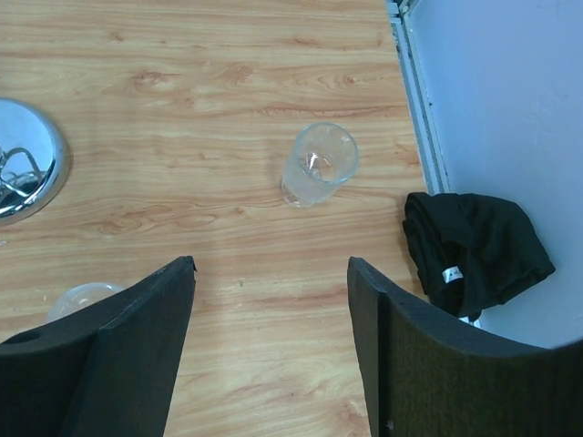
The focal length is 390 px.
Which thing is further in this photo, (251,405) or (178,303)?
(251,405)

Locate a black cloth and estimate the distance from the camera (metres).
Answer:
(476, 250), 0.461 metres

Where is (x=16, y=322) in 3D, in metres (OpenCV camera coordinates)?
(-0.283, 0.107, 0.396)

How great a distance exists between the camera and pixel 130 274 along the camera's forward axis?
1.417 feet

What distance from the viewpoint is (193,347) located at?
0.428 m

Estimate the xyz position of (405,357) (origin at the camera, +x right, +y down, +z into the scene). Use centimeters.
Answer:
(2.3, 2.8, 7.8)

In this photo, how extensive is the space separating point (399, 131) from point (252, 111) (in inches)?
8.23

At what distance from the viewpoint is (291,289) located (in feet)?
1.536

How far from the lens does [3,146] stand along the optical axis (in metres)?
0.415

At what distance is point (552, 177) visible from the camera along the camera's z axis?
435mm

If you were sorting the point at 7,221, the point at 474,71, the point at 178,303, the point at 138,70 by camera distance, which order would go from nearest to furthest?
the point at 178,303 → the point at 7,221 → the point at 138,70 → the point at 474,71

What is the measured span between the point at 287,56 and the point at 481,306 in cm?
41.0

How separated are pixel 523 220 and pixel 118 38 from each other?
54.8cm

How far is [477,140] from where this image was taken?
54.3 cm

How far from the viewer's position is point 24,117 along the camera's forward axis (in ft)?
1.402

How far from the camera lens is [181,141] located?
0.483 m

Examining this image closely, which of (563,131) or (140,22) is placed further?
(140,22)

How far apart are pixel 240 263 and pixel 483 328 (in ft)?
1.163
